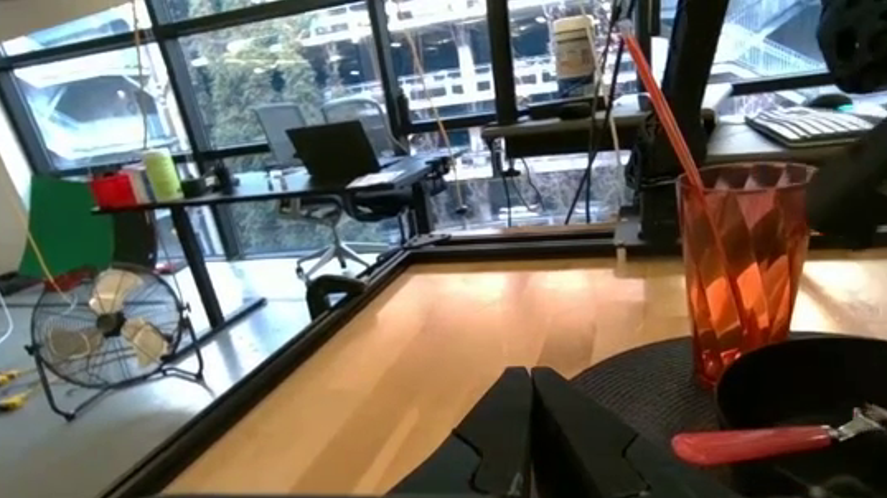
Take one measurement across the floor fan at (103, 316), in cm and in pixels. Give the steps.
True size ≈ 53.7 cm
Edges: (91, 277), (124, 386)
Size in the image = √((124 - 91)² + (386 - 277)²) = 114 px
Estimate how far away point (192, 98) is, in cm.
357.0
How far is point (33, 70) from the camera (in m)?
3.644
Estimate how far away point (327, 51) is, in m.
3.301
